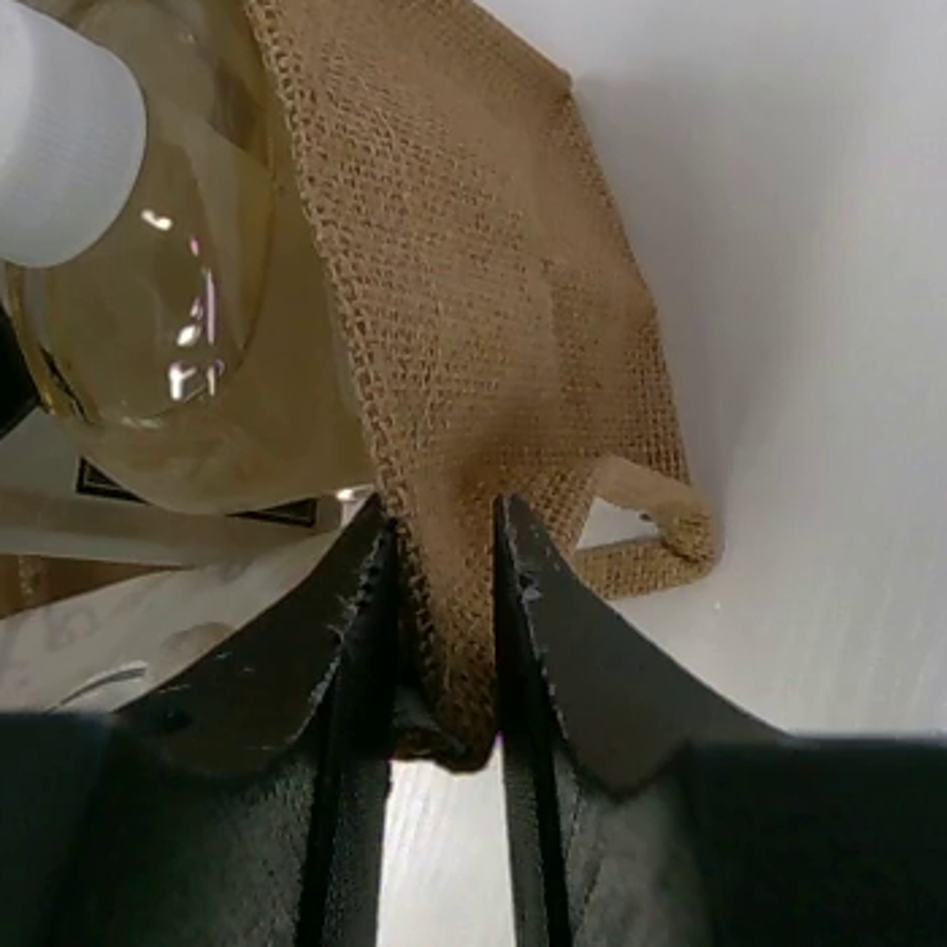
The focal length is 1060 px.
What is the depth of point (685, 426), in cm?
26.1
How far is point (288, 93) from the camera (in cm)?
13.4
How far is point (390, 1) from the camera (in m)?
0.182
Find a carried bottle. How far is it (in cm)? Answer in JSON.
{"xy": [109, 158], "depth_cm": 12.7}
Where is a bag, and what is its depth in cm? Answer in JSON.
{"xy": [493, 307], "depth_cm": 15.9}
